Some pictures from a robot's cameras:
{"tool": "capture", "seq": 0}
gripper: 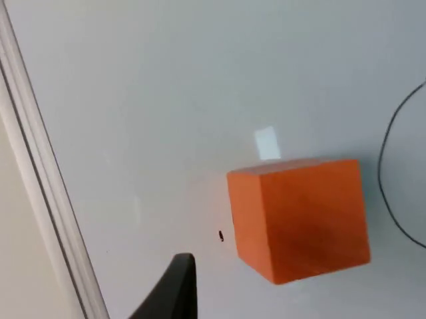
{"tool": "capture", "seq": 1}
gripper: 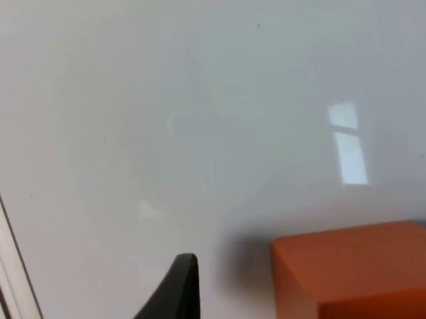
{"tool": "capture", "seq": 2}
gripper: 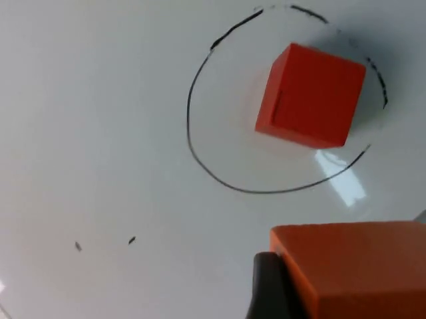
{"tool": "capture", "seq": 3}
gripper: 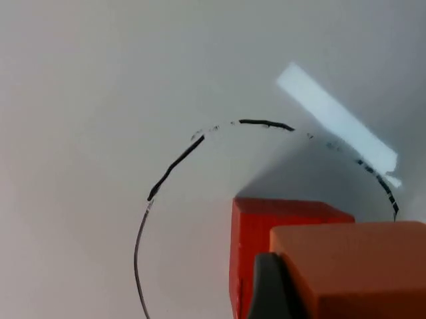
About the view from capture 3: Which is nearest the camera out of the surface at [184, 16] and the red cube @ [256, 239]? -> The red cube @ [256, 239].
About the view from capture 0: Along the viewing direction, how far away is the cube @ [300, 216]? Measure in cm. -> 18.0 cm.
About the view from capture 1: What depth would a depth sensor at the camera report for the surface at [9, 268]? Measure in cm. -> 14.1 cm.
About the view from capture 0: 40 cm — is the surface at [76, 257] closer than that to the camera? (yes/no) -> Yes.
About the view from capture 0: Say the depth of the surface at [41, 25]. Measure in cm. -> 21.0 cm.
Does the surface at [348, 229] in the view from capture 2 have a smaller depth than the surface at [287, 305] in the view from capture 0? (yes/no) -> Yes.
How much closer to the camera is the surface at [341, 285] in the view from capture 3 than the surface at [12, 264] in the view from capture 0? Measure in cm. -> 11.6 cm.
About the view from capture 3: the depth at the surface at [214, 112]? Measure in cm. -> 22.2 cm.
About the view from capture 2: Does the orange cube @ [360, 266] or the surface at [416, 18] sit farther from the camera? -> The surface at [416, 18].
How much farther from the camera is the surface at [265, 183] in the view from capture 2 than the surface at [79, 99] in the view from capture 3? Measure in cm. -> 7.5 cm.
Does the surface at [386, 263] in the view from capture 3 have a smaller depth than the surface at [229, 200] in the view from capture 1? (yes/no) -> Yes.
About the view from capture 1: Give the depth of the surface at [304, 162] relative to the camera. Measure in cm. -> 14.5 cm.
